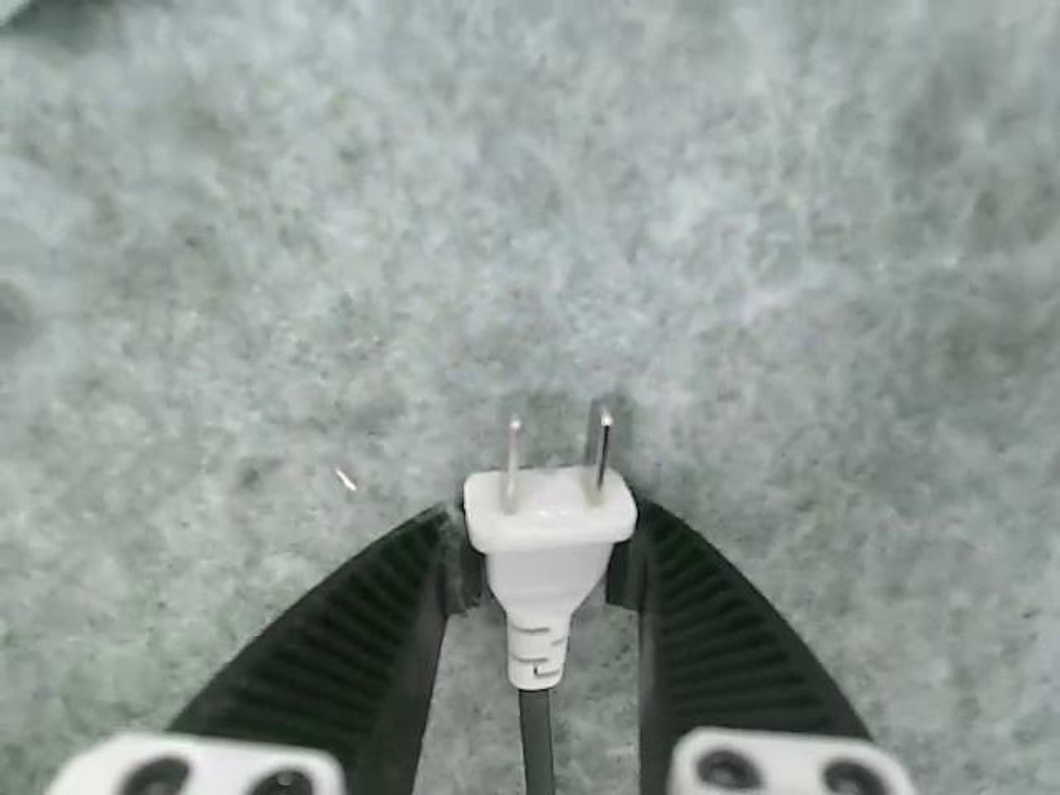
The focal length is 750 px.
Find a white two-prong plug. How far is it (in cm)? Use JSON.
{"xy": [547, 529], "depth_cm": 11.2}
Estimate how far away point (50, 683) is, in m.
0.15
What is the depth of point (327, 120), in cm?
11.0
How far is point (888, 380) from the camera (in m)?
0.13
